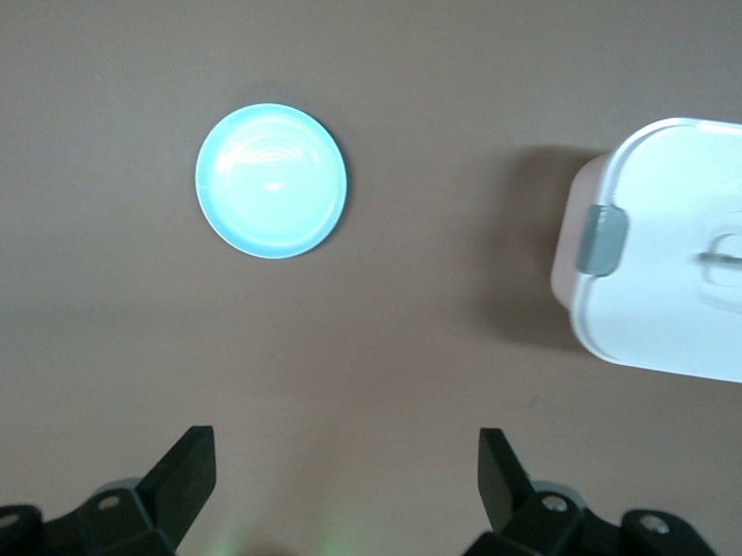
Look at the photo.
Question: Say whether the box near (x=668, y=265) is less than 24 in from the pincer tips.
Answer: yes

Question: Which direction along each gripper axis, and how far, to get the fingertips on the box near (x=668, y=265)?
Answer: right 11.3 in / up 2.2 in / forward 10.4 in

